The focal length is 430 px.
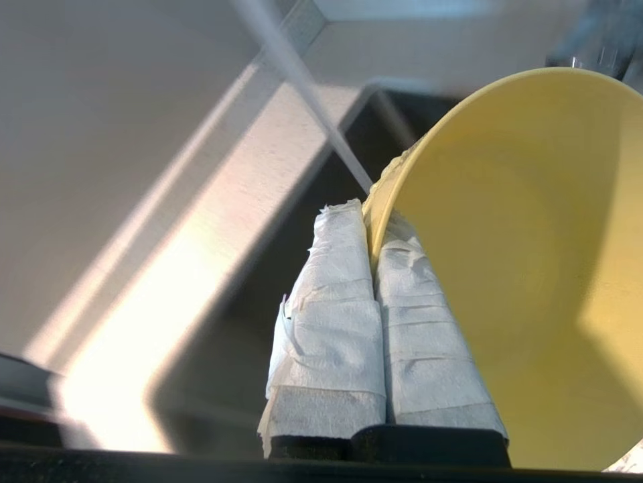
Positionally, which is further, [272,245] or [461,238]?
[272,245]

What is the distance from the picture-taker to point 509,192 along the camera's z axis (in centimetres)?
18.0

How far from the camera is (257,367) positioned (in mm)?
488

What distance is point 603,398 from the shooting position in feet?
0.558

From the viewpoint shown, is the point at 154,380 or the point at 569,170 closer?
the point at 569,170

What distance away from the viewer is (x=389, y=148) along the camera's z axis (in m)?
0.497

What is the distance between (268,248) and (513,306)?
0.959 feet

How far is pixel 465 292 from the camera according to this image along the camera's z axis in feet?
0.606

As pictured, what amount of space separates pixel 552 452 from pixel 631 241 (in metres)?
0.091

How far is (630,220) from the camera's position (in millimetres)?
174

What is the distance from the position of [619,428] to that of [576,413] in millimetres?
15

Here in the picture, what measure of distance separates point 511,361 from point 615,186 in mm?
84

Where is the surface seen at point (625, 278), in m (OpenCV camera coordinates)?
(0.127, 0.016, 0.178)

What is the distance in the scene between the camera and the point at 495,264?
0.613 ft

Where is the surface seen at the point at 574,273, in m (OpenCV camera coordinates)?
(0.111, 0.014, 0.188)

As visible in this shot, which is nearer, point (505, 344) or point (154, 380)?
point (505, 344)

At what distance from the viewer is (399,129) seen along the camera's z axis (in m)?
0.492

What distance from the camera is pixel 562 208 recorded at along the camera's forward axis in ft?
0.598

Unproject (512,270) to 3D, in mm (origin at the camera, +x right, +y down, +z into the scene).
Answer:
(84, 13, 189)

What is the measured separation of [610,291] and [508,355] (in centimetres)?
5.1

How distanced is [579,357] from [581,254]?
0.044 m
